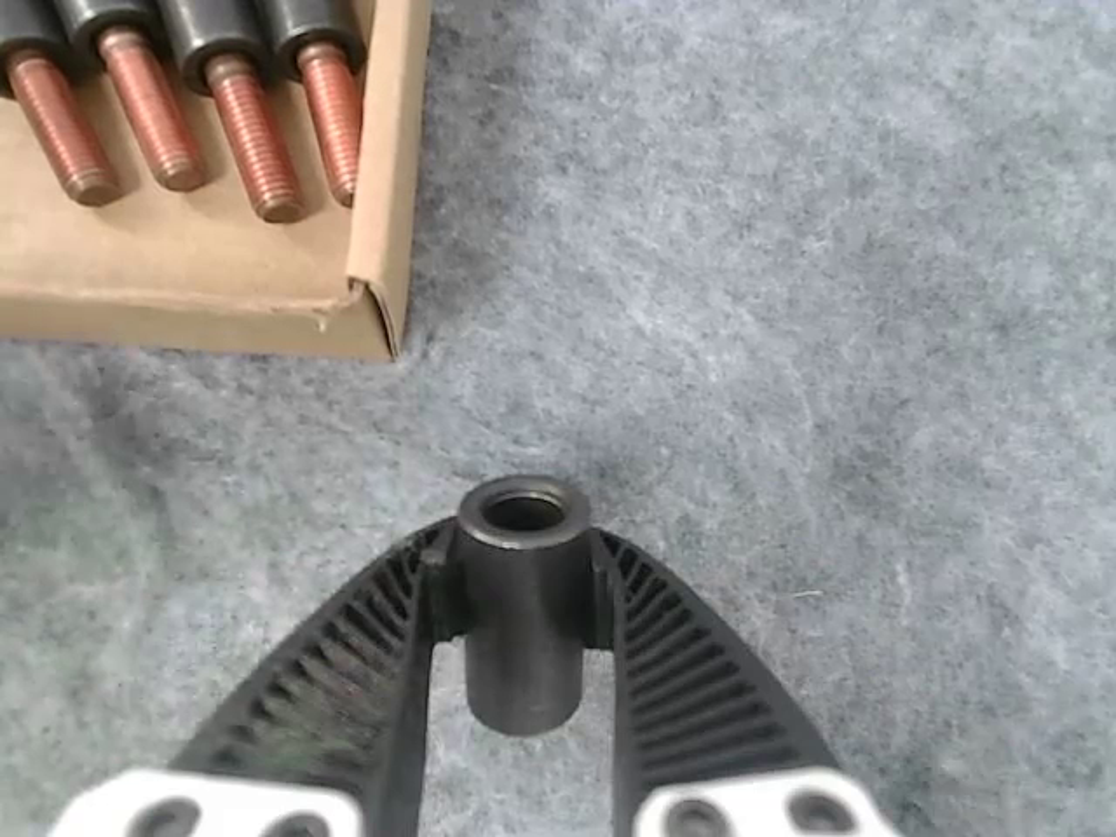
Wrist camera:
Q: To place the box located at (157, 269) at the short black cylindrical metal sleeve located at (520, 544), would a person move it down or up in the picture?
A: down
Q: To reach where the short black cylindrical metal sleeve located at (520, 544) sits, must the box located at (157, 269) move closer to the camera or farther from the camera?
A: closer
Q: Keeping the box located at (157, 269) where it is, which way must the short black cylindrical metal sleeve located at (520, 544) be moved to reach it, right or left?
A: left
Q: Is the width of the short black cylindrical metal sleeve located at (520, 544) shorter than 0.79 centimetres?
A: No
